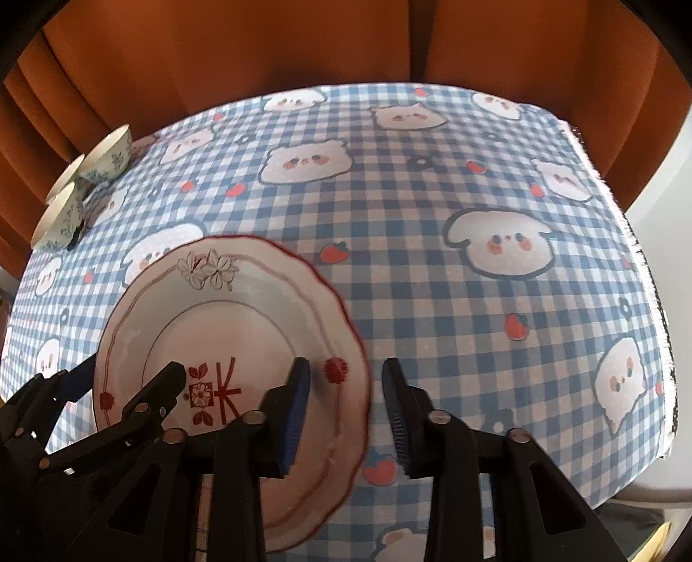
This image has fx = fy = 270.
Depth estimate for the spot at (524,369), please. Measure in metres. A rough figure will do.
about 0.16 m
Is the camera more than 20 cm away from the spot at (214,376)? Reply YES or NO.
NO
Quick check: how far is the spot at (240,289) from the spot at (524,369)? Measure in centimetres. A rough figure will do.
about 20 cm
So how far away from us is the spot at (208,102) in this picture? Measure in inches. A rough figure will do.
about 15 in
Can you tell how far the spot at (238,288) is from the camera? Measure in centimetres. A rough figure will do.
about 14 cm
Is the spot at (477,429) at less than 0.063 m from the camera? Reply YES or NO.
NO
